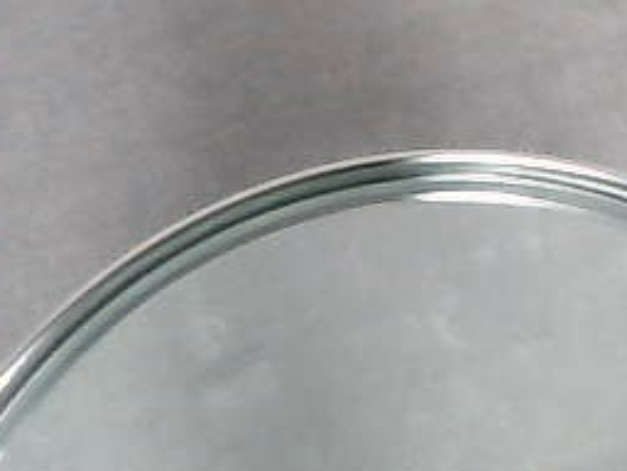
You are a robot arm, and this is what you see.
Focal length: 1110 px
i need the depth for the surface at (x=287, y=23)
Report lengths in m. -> 0.442 m
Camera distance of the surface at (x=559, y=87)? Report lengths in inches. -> 16.5 in
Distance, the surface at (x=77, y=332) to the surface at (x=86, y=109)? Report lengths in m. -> 0.288 m
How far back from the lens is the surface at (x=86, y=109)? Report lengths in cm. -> 43.5 cm
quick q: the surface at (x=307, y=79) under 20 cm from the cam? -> no
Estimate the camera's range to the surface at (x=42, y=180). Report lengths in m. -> 0.424 m
